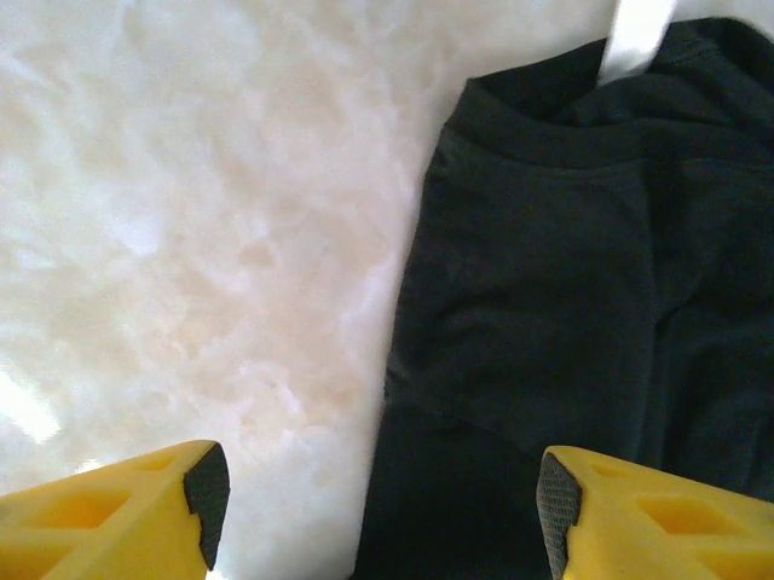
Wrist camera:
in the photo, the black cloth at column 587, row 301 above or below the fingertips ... above
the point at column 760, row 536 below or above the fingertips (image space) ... below
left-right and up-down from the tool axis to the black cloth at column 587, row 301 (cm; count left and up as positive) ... -9.5, -2.7
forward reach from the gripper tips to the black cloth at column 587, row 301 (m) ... 0.127
